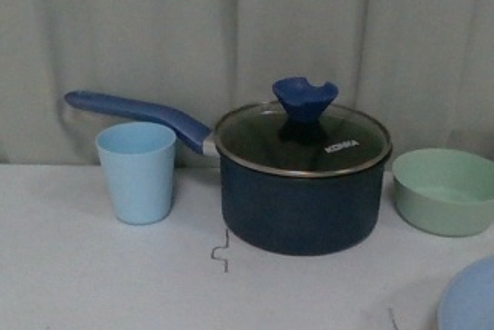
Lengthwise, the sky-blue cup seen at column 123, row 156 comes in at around 10 centimetres.
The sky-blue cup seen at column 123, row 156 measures 6 centimetres across.
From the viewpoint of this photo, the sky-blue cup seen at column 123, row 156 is 56 centimetres away.
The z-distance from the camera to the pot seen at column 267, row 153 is 55 centimetres.
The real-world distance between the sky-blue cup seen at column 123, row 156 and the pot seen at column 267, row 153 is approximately 13 centimetres.
